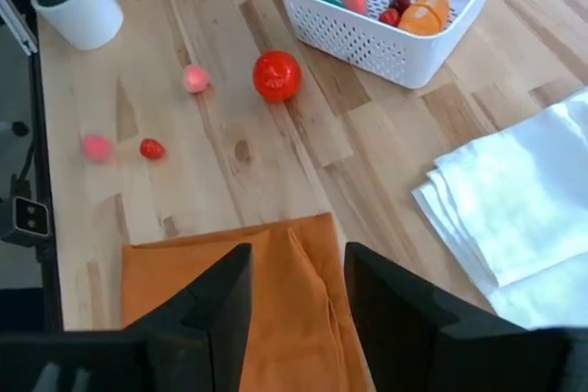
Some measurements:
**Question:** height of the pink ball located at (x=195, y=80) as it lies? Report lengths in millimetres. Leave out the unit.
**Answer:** 27

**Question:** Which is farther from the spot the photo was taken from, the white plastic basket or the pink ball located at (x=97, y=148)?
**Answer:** pink ball

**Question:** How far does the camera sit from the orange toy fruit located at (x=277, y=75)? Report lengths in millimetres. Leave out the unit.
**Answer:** 382

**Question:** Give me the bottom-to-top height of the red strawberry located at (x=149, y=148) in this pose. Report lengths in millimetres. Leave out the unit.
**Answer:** 20

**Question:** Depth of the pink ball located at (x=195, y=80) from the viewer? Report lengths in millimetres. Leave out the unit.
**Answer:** 427

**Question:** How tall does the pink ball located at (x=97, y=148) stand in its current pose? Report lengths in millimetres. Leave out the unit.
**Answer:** 23

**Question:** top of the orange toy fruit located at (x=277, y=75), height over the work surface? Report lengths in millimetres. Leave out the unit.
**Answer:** 44

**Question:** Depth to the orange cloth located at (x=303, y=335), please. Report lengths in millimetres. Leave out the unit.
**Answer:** 311

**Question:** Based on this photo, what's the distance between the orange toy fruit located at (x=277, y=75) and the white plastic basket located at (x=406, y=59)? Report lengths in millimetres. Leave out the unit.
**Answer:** 131

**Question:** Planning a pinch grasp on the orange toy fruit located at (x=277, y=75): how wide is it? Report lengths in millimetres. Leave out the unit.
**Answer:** 53

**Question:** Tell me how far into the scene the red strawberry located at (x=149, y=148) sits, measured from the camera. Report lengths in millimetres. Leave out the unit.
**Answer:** 415

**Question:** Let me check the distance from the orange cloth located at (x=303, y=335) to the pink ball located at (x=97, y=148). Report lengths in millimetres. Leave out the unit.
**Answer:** 329

